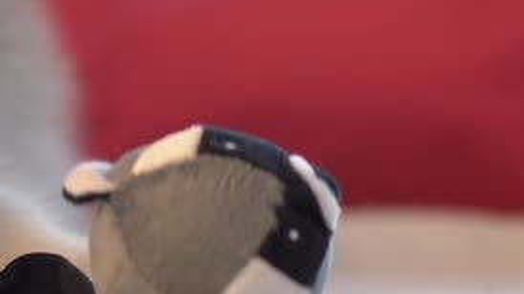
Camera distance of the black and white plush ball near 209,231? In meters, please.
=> 0.573
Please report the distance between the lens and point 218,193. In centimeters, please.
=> 57.5
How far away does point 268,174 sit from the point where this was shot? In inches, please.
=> 22.8
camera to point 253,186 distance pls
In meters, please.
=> 0.577
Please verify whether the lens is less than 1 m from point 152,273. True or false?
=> true
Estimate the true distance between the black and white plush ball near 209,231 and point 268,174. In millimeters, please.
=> 26
